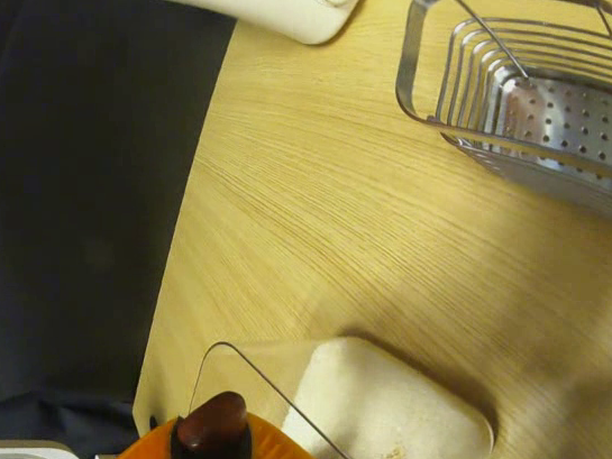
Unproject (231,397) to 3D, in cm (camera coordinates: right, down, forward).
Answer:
(-2.5, 7.2, 12.0)

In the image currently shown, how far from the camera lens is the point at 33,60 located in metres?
0.28

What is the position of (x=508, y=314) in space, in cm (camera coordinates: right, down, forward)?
(12.3, 5.0, 18.1)

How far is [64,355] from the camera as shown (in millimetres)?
458

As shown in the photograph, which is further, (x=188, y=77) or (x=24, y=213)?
(x=188, y=77)

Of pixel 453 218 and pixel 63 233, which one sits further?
pixel 63 233

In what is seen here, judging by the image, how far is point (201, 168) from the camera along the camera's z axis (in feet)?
1.63

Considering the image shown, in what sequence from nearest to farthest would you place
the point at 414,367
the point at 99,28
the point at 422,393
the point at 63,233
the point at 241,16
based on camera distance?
the point at 422,393 < the point at 414,367 < the point at 241,16 < the point at 99,28 < the point at 63,233

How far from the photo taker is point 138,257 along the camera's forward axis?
513 millimetres

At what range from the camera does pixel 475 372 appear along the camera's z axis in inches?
7.36

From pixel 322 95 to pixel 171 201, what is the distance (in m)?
0.31

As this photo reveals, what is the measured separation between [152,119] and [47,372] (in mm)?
507

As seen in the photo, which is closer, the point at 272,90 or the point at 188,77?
the point at 272,90

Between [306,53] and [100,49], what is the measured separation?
0.24m

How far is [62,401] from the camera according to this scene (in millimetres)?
493

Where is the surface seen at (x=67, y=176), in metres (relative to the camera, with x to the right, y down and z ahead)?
(-0.292, -0.085, 0.374)

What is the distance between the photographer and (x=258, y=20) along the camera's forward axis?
0.26m

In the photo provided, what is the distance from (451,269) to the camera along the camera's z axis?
0.703ft

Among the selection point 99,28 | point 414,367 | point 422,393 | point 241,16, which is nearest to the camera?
point 422,393

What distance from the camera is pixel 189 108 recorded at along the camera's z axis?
1.528 ft

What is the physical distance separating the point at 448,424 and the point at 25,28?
550 mm

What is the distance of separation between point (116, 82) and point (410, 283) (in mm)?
411

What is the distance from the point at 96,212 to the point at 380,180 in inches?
14.79
